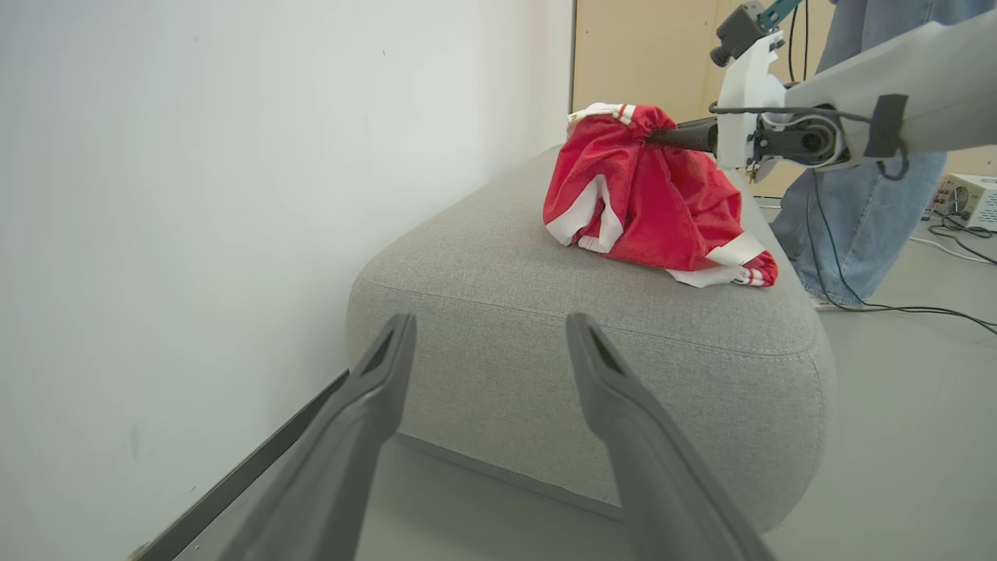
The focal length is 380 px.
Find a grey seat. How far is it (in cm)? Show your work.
Pixel: (546, 312)
Endpoints: (375, 257), (832, 419)
Size in pixels = √((832 - 375)² + (419 - 257)²) = 485 px
Physical size ≈ 55.7 cm
Distance = focal length × physical size / size in pixels = 380 × 55.7 / 485 = 43.6 cm
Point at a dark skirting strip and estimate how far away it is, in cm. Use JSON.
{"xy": [257, 460], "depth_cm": 65.3}
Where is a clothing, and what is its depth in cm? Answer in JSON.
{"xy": [653, 202], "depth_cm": 40.1}
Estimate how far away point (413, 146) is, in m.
0.86
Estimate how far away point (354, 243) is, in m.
0.77
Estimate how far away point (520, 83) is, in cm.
129.0
